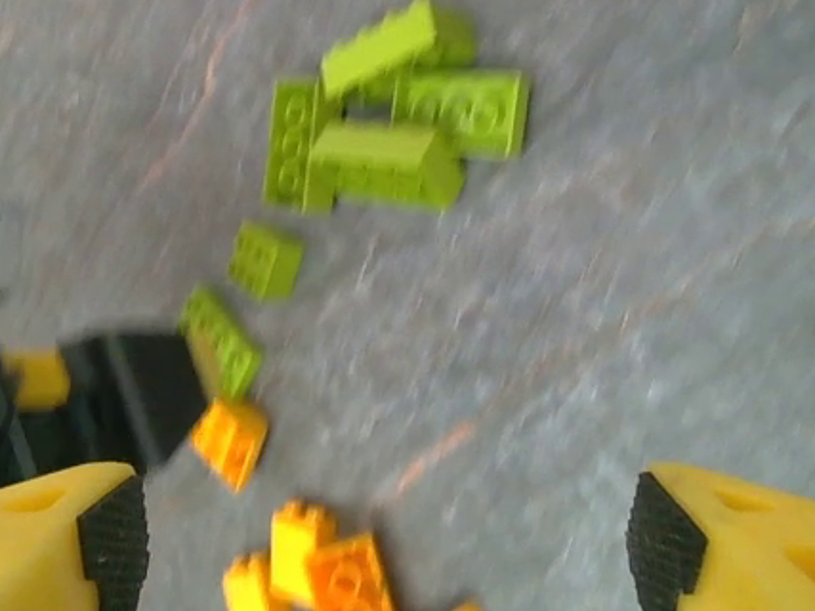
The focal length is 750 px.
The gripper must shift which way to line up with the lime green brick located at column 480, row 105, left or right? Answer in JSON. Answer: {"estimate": "right"}
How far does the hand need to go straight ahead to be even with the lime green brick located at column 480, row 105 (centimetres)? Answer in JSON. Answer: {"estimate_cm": 23.1}
